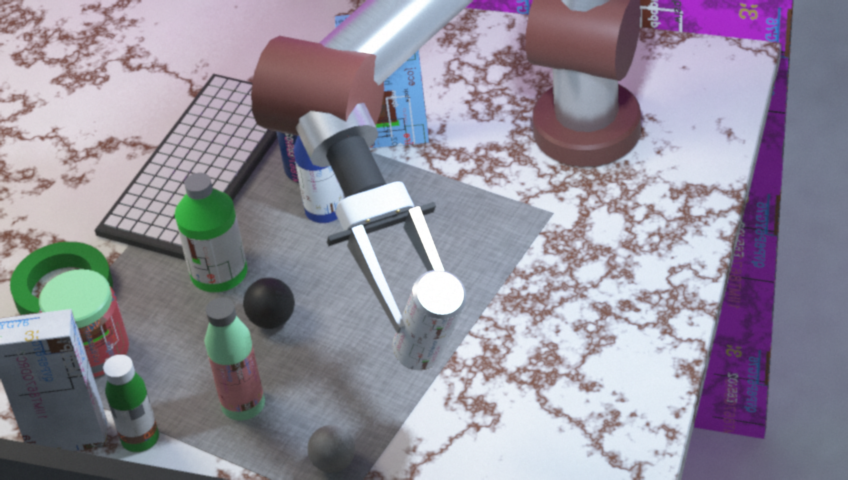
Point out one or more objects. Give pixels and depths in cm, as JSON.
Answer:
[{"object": "bottle", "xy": [210, 236], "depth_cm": 214.7}, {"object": "ball", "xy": [331, 448], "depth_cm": 197.8}]

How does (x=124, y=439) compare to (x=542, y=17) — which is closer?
(x=124, y=439)

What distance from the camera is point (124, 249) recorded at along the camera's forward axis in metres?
2.28

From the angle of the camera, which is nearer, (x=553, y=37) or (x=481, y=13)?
(x=553, y=37)

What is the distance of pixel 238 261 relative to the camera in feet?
7.21

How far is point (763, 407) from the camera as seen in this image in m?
2.95

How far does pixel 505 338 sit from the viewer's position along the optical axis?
2.12 m

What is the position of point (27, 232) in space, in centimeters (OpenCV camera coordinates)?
(-47.9, -0.9, 231.1)

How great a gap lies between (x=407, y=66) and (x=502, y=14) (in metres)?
0.30

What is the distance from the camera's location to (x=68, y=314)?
195.6 cm

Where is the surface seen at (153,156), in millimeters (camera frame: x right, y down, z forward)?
(-335, -103, 2364)

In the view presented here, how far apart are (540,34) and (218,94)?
46.0 centimetres

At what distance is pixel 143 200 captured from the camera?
230.6cm

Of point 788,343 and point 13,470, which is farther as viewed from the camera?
point 788,343

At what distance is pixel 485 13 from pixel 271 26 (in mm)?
286

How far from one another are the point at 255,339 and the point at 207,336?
0.16m

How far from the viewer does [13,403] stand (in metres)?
2.00

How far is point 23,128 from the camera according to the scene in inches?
96.32
